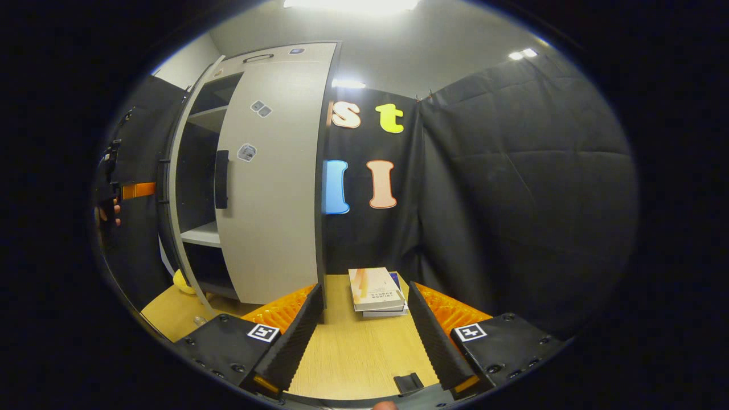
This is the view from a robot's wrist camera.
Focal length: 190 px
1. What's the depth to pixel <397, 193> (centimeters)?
about 108.9 cm
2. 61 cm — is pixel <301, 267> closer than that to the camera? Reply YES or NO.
YES
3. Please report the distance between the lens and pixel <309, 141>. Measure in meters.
about 0.322 m
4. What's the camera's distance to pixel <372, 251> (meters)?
about 1.047 m
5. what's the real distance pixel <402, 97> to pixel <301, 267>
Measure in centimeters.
about 138.9 cm
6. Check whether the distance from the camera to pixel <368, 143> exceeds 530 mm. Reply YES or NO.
YES
